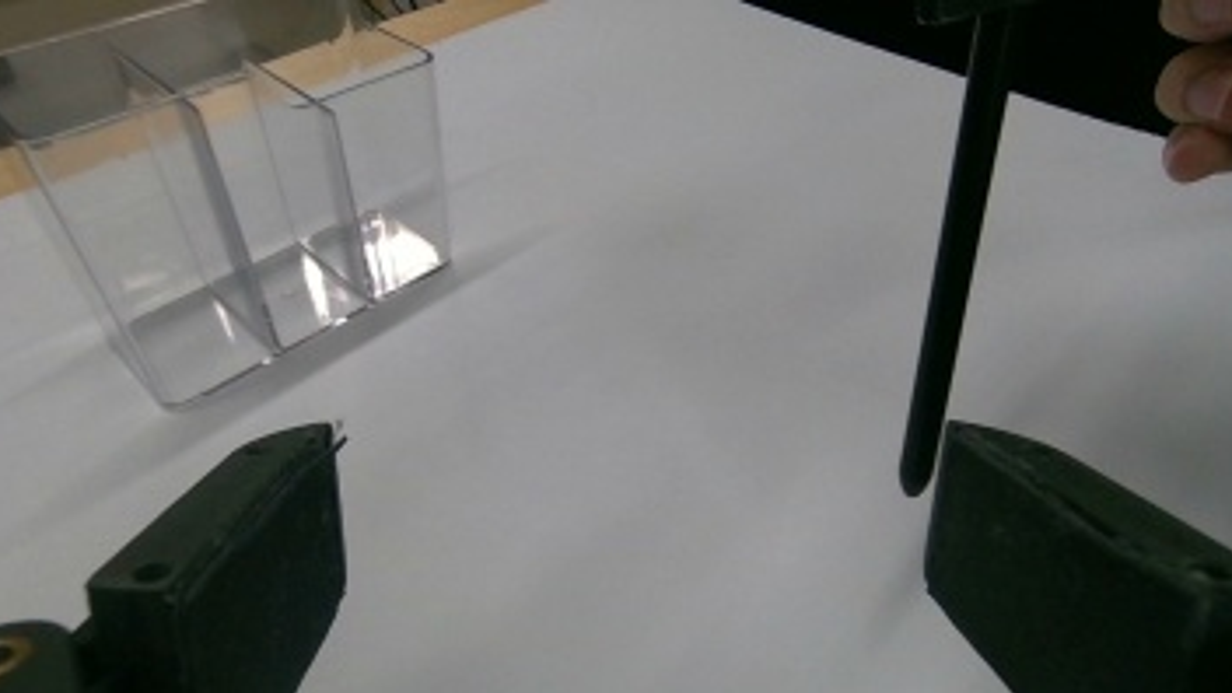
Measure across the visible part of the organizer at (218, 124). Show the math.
Actual size ≈ 12.9 cm
Opposite edges: (68, 237), (422, 53)
Apparent size = √((422 - 68)² + (237 - 53)²) = 399 px
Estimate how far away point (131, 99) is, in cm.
23.9
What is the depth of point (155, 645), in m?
0.06
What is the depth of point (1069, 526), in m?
0.07
